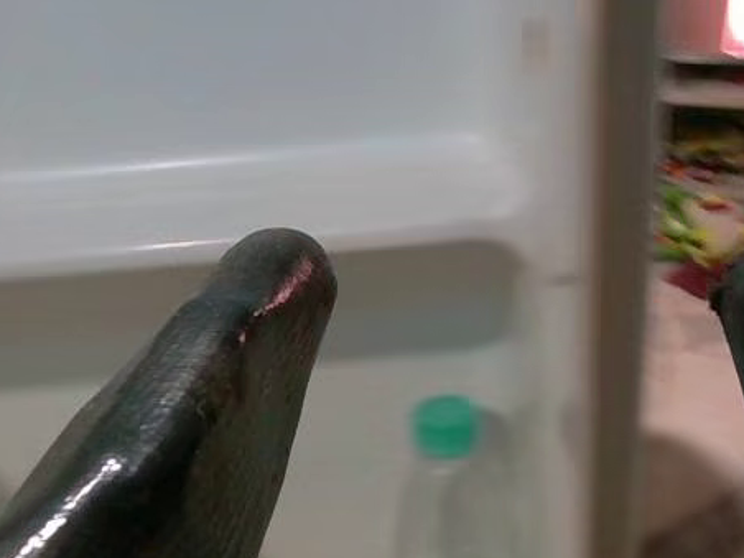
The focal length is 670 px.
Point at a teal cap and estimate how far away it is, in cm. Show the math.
Pixel: (445, 418)
Edge pixels: (413, 427), (479, 427)
Span in pixels = 479 - 413 = 66 px
True span ~ 2.8 cm
Distance from the camera = focal length * true span / span in pixels = 670 * 2.8 / 66 = 28.4 cm
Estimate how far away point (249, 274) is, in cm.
8.2
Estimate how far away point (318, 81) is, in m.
0.220
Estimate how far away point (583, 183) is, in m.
0.189
